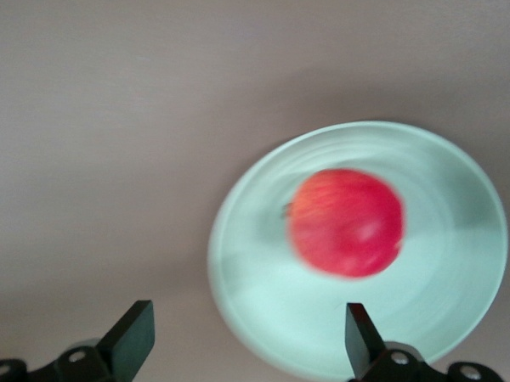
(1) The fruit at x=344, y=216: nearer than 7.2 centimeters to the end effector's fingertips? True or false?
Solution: false
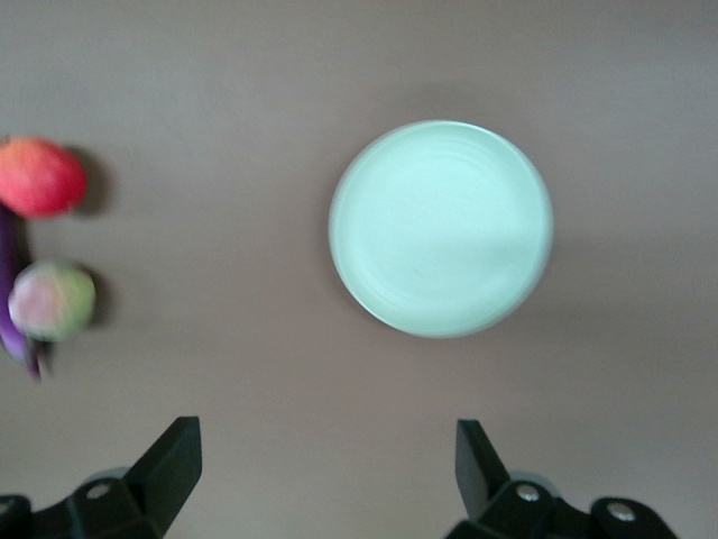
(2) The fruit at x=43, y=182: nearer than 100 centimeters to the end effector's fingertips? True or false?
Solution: true
